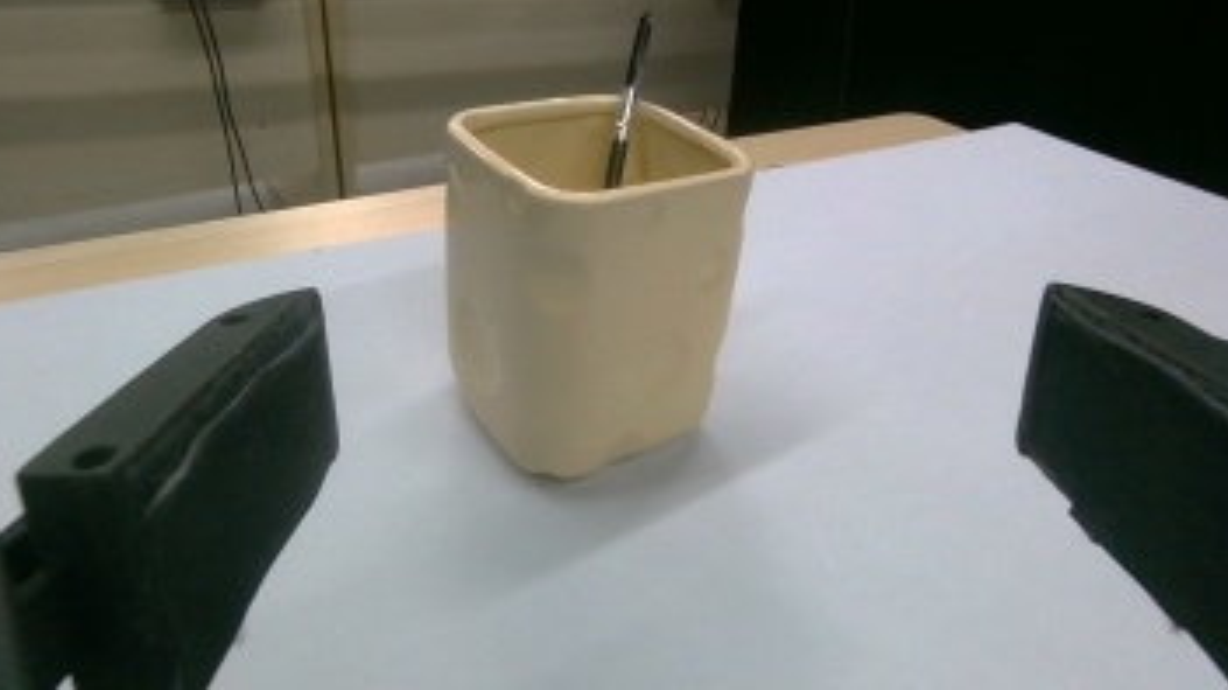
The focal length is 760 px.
Question: gripper aperture needed for the beige cup at pixel (x=589, y=267)?
(1) 4 inches
(2) 7 inches
(3) 2 inches
(4) 1 inch
Answer: 1

Question: What is the distance between the camera and the beige cup at pixel (x=589, y=267)?
(1) 8 inches
(2) 5 inches
Answer: 1

